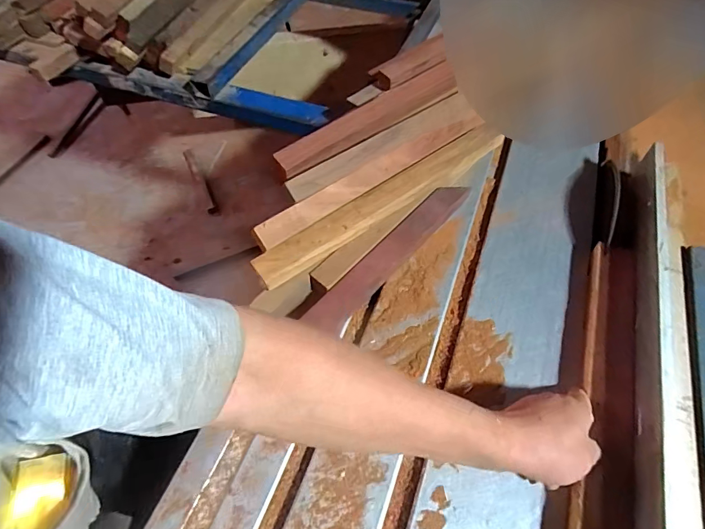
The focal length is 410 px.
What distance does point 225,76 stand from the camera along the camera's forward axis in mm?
826

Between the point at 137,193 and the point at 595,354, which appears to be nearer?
the point at 595,354

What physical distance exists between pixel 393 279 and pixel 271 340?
0.271 metres

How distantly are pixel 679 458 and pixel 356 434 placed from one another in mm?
292

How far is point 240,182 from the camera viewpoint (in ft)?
5.638

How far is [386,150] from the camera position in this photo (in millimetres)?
553

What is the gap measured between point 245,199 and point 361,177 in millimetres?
1221

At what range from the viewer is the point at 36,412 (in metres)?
0.206

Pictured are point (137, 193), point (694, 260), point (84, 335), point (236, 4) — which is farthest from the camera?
point (137, 193)

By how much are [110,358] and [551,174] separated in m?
0.643

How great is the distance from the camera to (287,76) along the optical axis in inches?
59.71

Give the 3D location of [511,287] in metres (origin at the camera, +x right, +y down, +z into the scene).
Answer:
(0.206, 0.028, 0.526)

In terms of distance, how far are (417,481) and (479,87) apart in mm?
528

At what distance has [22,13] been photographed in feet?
3.008

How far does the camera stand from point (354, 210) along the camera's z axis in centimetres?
53.0

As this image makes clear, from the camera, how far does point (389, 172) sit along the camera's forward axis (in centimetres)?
55.1

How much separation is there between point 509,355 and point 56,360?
429mm

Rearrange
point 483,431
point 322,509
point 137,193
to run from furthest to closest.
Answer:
point 137,193
point 322,509
point 483,431

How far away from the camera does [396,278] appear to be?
0.541 m

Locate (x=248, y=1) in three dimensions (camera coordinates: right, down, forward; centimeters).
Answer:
(-26.3, -66.9, 102.9)

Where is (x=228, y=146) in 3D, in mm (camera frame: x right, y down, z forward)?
(-576, -554, 1937)

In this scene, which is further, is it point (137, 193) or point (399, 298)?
point (137, 193)

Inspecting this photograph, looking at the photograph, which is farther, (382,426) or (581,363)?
(581,363)
